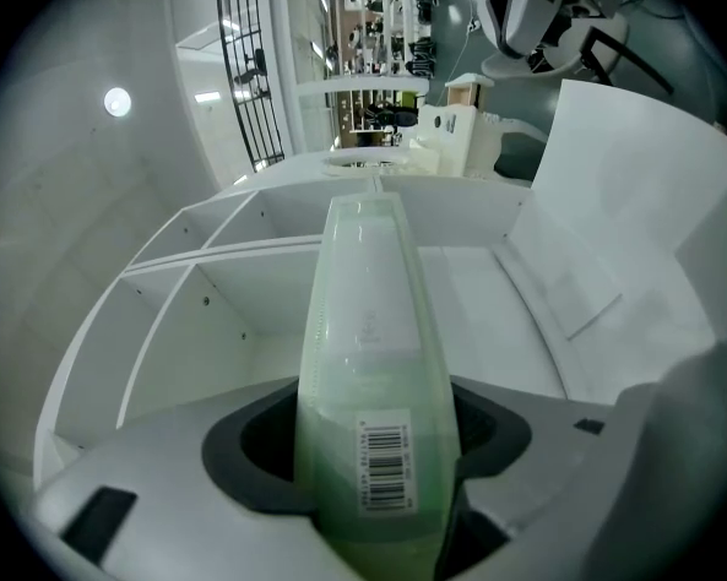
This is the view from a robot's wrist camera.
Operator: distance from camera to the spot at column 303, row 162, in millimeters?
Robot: About 1534 mm.
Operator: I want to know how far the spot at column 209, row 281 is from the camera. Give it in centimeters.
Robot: Depth: 27.0 cm.
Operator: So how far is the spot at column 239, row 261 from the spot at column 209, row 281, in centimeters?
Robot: I'd say 9.2 cm.
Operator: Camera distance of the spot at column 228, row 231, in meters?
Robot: Looks like 0.323 m.
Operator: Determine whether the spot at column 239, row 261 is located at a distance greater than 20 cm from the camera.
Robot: yes
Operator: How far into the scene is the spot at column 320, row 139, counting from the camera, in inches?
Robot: Roughly 154.6 in.
